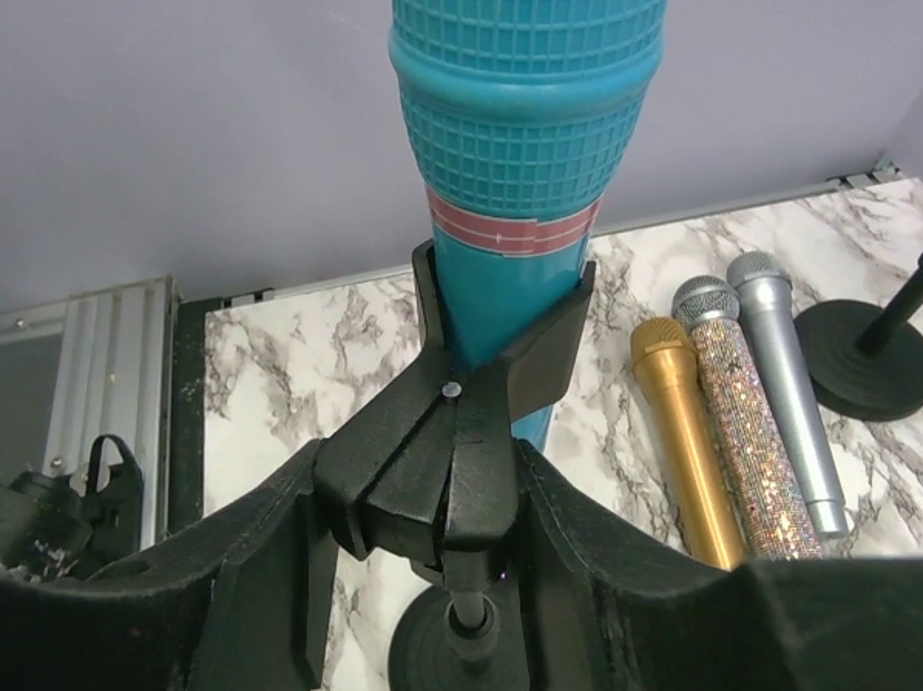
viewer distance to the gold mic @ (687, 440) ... 16.3 in
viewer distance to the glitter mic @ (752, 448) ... 15.9 in
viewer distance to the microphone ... 3.6 in
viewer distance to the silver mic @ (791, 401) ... 16.8 in
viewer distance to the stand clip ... 4.5 in
